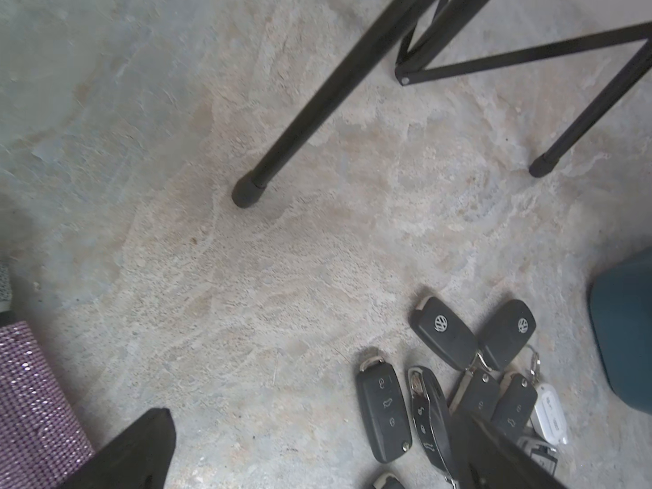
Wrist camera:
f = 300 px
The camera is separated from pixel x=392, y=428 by twenty-two centimetres.
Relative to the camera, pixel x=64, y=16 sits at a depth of nineteen centimetres.
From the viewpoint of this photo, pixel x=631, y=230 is thirty-seven centimetres away.
